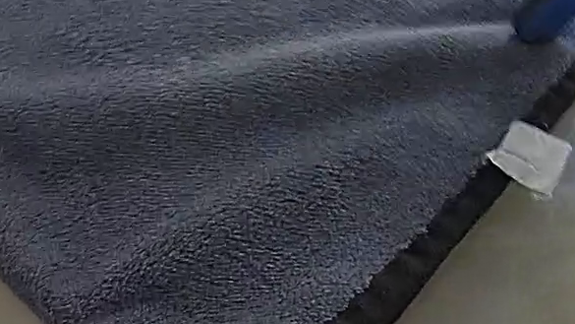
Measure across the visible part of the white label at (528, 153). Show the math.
Physical span ~ 1.9 cm
Edge pixels: (504, 136), (561, 176)
Span in pixels = sqrt((561 - 504)**2 + (176 - 136)**2) = 70 px
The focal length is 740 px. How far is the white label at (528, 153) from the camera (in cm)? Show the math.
Distance = focal length * physical span / span in pixels = 740 * 1.9 / 70 = 20.1 cm
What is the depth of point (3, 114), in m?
0.18
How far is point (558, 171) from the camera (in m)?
0.20
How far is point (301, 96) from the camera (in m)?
0.20
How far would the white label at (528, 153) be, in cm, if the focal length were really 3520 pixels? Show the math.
Distance = focal length * physical span / span in pixels = 3520 * 1.9 / 70 = 95.5 cm
